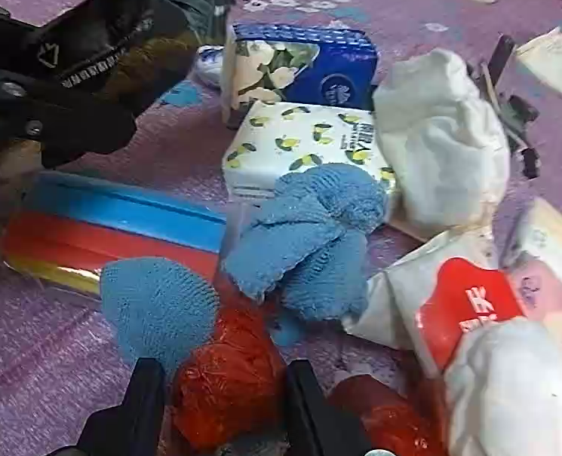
Measured in 3D, the distance from the point at (163,127) to the point at (97,59) is 0.10 metres.
Between the point at (425,134) and the point at (277,367), the one more in the foreground is the point at (277,367).
Of the point at (101,136) and the point at (163,127), the more distant from the viewpoint is the point at (163,127).
The distance between the lens and the point at (470,341) is 0.14 metres.
The distance from the camera to the point at (97,59) is 0.14 metres.
The estimated distance from the point at (470,341) to the point at (101,136) is 0.14 metres.
The Euclidean distance from the point at (277,367) to the point at (287,90) measures 0.15 metres.
The point at (287,90) sits 0.23 metres from the camera.
